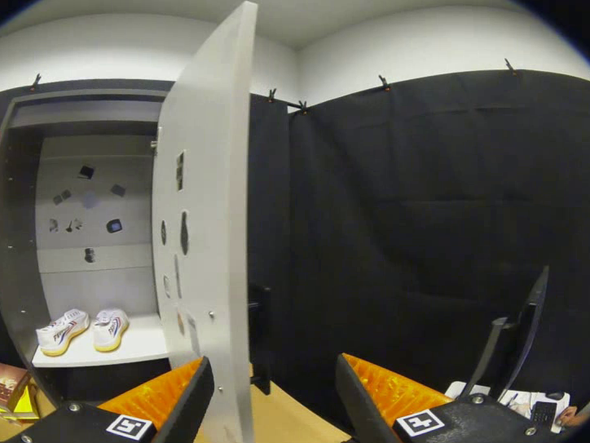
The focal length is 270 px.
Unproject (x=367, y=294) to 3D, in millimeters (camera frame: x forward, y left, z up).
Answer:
(974, -287, -315)

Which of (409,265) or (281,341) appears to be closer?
(409,265)

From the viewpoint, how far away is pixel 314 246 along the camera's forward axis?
3.891 ft

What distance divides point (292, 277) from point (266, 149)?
2.261ft

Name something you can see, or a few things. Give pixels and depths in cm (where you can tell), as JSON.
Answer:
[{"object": "shoe cabinet", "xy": [15, 214]}, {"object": "monitor", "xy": [517, 330]}, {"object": "wooden floor", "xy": [289, 435], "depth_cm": 49.3}, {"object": "small box", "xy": [2, 384]}, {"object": "cabinet shelf", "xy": [138, 348], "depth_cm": 44.3}]

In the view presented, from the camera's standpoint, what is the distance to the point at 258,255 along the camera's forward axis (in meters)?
1.123

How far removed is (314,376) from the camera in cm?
111.6

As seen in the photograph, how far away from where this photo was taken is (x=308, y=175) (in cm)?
120.6

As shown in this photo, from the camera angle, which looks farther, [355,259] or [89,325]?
[355,259]

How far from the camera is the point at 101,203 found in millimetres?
610

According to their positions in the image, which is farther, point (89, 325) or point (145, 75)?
point (145, 75)

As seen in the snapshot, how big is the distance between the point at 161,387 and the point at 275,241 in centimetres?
108.5

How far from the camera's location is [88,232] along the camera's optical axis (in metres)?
0.579

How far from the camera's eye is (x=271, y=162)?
1.174 meters

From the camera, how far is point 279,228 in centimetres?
119.0

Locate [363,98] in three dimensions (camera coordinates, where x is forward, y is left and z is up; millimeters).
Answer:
(1048, -307, 634)

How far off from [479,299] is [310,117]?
115.6 cm

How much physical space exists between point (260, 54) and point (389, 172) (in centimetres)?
123.8
